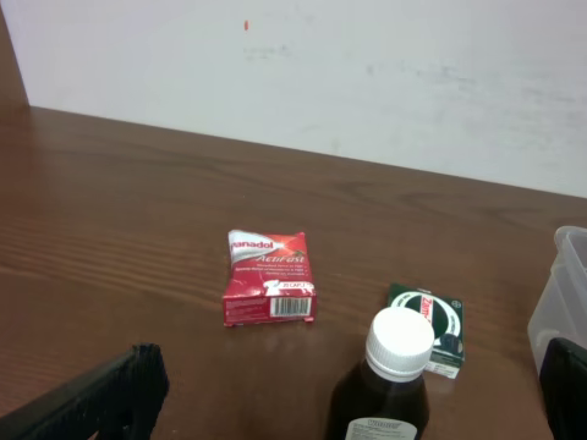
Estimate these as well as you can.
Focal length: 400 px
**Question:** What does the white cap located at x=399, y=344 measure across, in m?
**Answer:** around 0.028 m

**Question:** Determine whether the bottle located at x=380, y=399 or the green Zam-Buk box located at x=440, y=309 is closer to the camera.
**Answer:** the bottle

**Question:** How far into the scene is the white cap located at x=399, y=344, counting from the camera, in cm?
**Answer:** around 17.5 cm

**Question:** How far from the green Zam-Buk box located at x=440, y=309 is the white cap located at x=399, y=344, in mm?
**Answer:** around 153 mm

